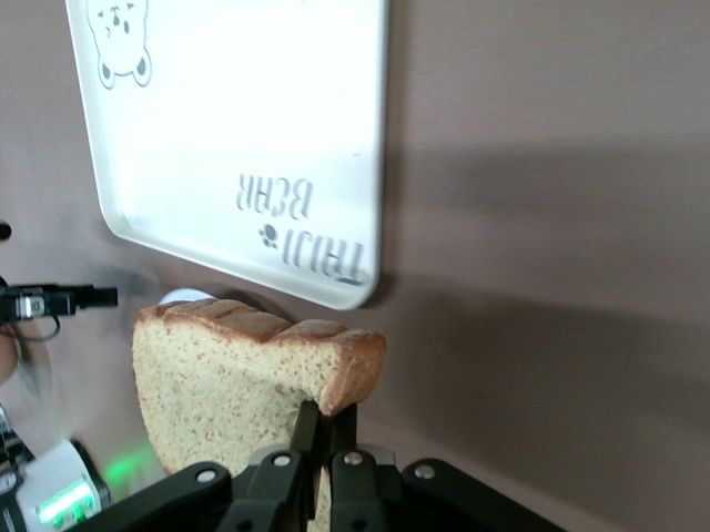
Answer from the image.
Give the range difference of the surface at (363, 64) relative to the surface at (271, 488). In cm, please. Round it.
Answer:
15 cm
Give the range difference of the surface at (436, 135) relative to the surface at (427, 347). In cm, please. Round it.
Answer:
-4 cm
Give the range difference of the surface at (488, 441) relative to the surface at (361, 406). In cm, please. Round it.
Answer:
-6 cm
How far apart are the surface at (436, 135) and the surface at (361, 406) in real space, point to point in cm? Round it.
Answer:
20 cm
